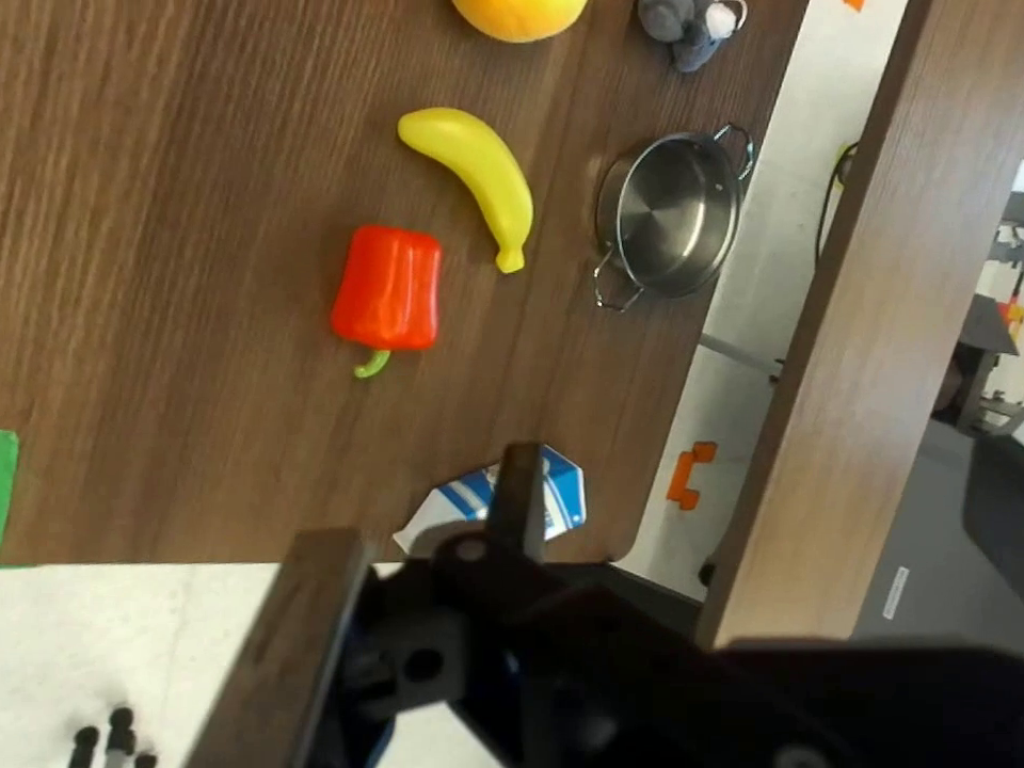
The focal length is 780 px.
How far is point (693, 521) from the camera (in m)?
1.59
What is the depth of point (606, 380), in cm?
50.6
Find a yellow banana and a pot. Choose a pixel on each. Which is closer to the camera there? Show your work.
Yellow banana: pixel (445, 134), depth: about 36.9 cm
Pot: pixel (673, 190), depth: about 48.7 cm
Comparison: 36.9 < 48.7
Closer to the camera: yellow banana
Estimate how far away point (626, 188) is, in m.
0.45
